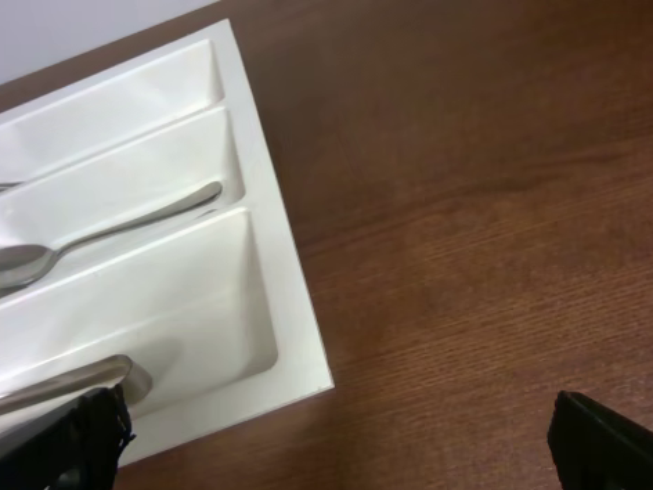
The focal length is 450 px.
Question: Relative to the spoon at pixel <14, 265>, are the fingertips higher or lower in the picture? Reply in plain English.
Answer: The fingertips are lower in the picture.

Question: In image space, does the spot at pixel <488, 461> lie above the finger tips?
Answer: No.

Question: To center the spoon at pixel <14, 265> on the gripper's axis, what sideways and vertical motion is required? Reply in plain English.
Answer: Shift 0.221m left and 0.068m down.

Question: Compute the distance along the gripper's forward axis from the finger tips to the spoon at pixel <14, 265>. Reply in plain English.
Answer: Roughly 0.201m.

